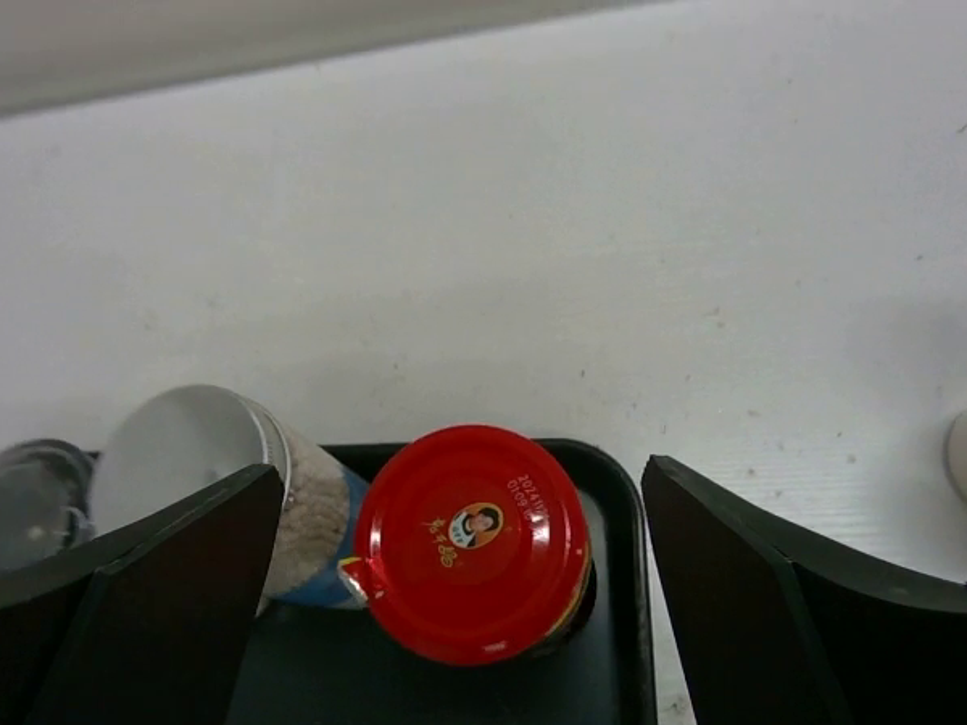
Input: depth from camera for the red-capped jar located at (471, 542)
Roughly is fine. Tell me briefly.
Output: That's 17 cm.
